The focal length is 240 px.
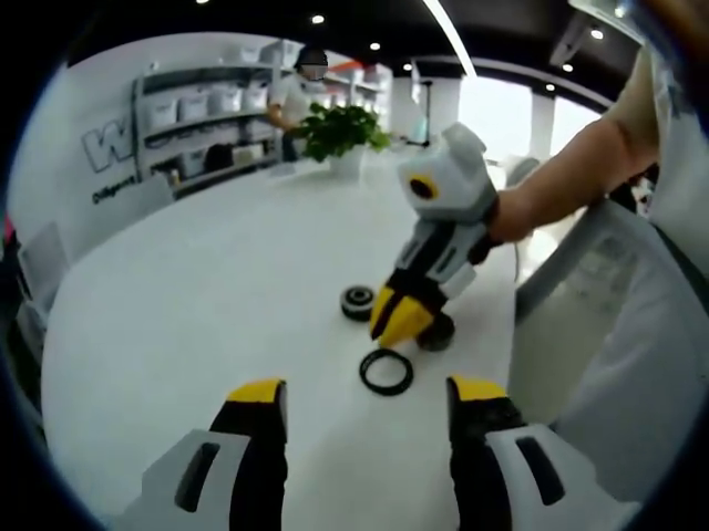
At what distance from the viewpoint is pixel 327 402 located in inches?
6.85

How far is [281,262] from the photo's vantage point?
35.1 centimetres

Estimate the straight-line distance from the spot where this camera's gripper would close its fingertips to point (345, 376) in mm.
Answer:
90

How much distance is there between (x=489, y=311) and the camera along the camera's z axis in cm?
26.0

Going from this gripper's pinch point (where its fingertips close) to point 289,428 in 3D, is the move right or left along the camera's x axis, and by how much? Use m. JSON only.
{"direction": "left", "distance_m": 0.061}

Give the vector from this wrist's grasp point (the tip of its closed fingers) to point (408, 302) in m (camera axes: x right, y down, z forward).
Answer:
(0.034, -0.033, 0.072)

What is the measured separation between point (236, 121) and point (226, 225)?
238.3cm

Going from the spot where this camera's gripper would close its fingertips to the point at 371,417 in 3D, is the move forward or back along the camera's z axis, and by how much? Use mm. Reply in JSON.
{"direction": "forward", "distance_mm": 47}

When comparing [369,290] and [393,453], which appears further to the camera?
[369,290]

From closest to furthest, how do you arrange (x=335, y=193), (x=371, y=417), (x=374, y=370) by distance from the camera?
(x=371, y=417) < (x=374, y=370) < (x=335, y=193)

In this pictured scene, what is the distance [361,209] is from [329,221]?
0.098 metres

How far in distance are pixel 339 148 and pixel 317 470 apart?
856mm

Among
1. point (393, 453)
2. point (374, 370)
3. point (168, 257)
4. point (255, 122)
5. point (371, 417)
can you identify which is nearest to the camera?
point (393, 453)

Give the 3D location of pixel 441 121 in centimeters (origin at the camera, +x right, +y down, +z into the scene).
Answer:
(171.3, -324.1, 409.7)

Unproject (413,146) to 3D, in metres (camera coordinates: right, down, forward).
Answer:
(0.460, -1.107, 1.835)

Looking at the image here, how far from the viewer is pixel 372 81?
3.101 m

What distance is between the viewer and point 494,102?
10.949ft

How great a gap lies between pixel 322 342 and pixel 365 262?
0.510 ft

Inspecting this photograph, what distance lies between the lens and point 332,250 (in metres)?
0.381

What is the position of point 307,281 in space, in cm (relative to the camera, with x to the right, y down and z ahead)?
(-7.3, 1.3, 31.2)

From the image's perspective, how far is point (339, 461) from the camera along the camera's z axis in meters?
0.130

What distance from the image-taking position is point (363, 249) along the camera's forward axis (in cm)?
38.3

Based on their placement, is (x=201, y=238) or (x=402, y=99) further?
(x=402, y=99)

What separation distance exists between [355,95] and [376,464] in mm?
4129

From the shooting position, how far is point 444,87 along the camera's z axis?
367.7cm

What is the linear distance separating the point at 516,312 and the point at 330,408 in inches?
11.15
